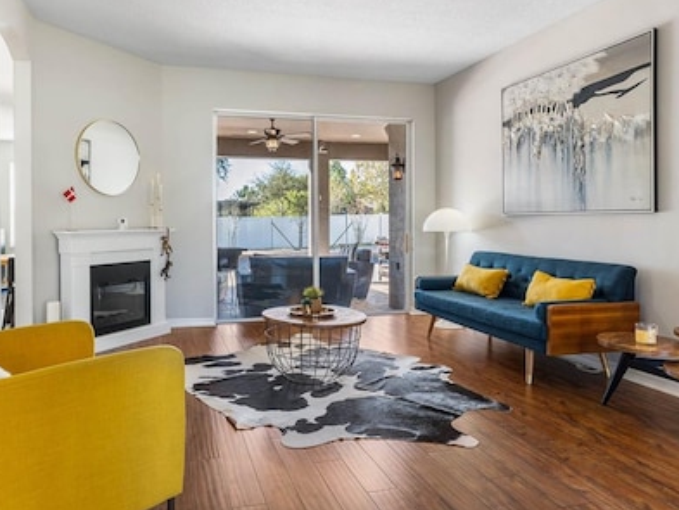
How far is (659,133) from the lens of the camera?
12.4 feet

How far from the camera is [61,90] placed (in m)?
4.45

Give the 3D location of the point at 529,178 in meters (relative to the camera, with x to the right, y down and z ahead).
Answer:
(1.69, -0.70, 4.96)

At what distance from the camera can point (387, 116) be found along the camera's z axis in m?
6.42

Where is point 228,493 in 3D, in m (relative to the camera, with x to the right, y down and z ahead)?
(-0.47, 0.99, 2.26)

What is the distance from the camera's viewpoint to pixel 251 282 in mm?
6081

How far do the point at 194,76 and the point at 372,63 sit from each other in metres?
1.92

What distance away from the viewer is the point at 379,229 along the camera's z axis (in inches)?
260

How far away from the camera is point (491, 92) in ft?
18.0

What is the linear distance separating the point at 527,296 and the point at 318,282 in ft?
8.38

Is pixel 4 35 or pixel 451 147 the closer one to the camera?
pixel 4 35

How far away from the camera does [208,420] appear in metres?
3.05

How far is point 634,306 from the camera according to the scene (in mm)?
3893

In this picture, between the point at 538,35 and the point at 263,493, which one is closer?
the point at 263,493

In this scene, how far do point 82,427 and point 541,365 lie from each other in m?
3.73

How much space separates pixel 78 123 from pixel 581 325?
4399 millimetres

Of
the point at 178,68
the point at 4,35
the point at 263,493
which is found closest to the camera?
the point at 263,493

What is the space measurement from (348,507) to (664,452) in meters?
1.68

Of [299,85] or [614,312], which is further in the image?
[299,85]

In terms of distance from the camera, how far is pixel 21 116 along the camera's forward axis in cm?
420

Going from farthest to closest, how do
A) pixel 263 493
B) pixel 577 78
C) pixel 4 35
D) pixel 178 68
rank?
pixel 178 68, pixel 577 78, pixel 4 35, pixel 263 493

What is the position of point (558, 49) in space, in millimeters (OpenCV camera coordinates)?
(1831, -1744, 4589)

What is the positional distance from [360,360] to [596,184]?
2273 millimetres
